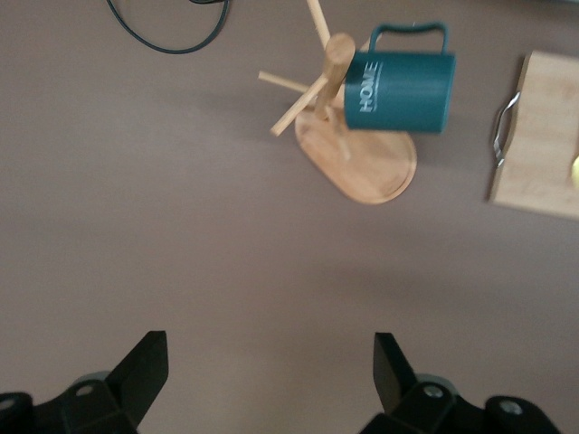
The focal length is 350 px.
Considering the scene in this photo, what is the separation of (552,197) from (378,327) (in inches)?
14.11

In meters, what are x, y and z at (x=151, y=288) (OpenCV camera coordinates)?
(-0.247, 0.119, 0.614)

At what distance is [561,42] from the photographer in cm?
55.3

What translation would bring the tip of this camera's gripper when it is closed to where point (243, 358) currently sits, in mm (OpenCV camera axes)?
(-77, 184, 462)

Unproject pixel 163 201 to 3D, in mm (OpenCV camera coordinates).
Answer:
(-220, -34, 595)

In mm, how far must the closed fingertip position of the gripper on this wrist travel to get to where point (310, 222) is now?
438

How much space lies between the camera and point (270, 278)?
608 mm

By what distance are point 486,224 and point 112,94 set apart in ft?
2.17

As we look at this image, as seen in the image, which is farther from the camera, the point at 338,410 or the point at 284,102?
the point at 338,410

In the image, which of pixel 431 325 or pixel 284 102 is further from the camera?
pixel 431 325

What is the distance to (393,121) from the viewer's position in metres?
0.35

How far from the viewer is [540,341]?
614mm

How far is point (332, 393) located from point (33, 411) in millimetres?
608

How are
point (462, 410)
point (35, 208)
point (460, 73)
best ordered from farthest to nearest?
point (35, 208), point (460, 73), point (462, 410)

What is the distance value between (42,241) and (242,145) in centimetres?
38.8

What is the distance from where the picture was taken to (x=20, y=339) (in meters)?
0.63

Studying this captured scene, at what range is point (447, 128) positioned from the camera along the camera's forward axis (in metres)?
0.57

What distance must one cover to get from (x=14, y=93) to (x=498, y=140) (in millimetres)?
805

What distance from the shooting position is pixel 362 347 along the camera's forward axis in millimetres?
620

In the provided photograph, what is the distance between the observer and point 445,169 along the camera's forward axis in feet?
1.91

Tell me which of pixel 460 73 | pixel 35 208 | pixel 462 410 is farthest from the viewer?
pixel 35 208

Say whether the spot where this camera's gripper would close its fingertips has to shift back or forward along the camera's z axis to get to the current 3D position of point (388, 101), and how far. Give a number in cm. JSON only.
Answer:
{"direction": "forward", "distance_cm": 17.2}

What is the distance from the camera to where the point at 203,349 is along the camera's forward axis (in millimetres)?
625

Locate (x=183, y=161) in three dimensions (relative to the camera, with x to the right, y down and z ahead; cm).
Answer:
(-18.3, -10.0, 58.7)

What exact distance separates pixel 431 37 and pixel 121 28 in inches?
19.74

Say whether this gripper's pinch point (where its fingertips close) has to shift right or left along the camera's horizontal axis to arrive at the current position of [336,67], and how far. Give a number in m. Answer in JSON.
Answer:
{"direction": "right", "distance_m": 0.049}

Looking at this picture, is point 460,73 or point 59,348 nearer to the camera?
point 460,73
